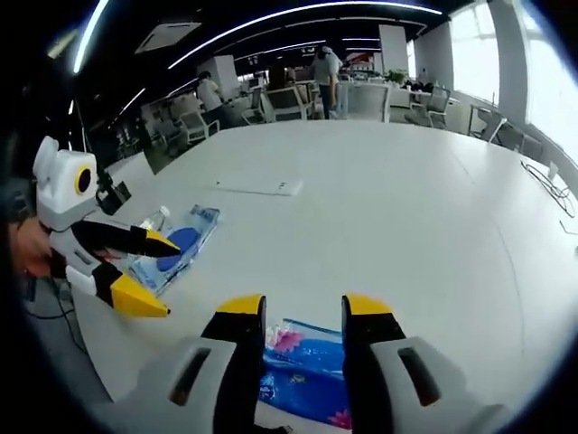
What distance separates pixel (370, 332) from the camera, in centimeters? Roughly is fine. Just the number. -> 6
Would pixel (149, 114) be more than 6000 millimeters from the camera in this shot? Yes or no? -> No.
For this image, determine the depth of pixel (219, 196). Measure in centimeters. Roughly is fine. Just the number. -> 44
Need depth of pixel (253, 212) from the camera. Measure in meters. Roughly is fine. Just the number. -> 0.37
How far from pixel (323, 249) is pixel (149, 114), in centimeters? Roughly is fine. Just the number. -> 585
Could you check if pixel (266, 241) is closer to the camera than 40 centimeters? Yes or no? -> Yes.
